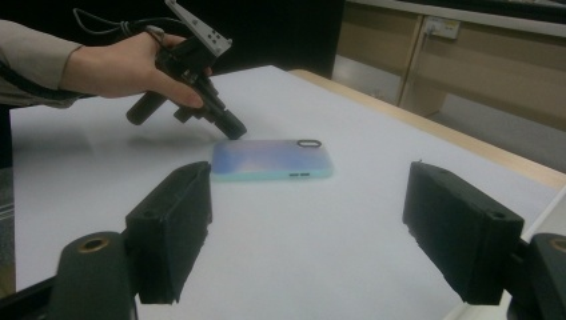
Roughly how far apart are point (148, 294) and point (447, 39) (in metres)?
1.78

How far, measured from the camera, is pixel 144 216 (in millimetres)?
64

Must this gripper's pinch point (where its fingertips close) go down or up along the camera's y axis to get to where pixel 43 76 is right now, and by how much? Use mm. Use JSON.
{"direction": "up", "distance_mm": 93}

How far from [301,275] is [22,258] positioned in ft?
0.75

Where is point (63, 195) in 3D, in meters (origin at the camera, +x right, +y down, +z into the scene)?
(-0.227, 0.036, 0.298)

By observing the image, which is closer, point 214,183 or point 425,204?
point 425,204

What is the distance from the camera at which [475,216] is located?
0.07 m

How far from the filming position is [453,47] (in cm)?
147.2

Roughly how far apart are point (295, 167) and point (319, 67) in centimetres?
129.9

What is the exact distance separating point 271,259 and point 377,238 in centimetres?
10.1

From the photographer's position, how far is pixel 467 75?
57.79 inches

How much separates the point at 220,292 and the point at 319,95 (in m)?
0.42

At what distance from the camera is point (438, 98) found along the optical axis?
6.674 feet

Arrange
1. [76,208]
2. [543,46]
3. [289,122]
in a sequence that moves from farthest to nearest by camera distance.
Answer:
[543,46]
[289,122]
[76,208]

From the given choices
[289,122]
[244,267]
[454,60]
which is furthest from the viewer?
[454,60]

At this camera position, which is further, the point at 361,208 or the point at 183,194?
the point at 361,208

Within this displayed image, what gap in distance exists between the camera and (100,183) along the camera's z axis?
31.6 centimetres

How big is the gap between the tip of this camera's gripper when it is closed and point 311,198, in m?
0.20

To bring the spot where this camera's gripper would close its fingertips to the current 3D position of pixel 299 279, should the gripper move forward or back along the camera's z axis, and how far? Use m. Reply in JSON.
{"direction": "forward", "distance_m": 0.118}

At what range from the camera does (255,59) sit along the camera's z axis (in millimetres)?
1420

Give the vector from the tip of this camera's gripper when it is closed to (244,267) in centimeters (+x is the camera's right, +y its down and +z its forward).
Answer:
(-4.0, 8.1, 12.5)

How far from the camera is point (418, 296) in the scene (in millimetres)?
222

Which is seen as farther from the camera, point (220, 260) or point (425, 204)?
point (220, 260)

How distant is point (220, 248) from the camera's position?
251 millimetres

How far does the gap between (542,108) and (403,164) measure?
1.38 m

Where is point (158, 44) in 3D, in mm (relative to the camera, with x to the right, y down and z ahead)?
(-145, -134, 335)

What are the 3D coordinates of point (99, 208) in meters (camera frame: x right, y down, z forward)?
(-0.181, 0.048, 0.284)
